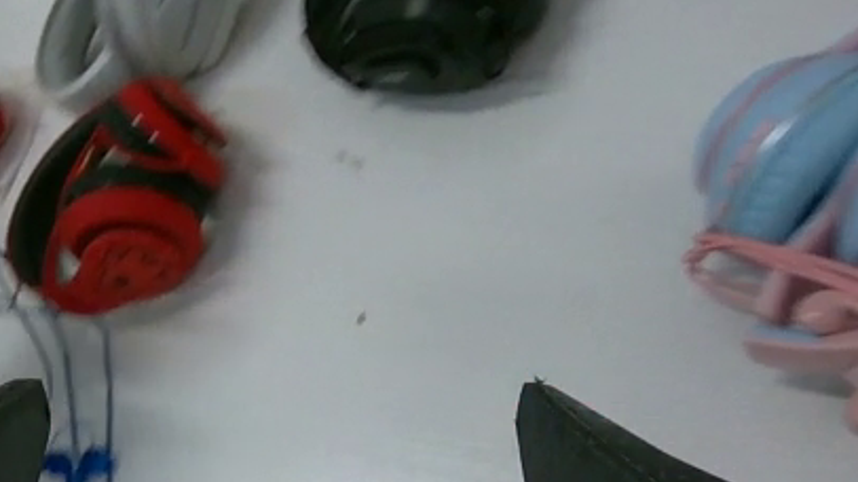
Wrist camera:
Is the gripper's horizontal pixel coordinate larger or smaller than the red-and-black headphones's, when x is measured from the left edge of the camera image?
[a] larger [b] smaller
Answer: [a]
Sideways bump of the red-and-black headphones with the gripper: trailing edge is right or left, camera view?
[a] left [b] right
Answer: [b]
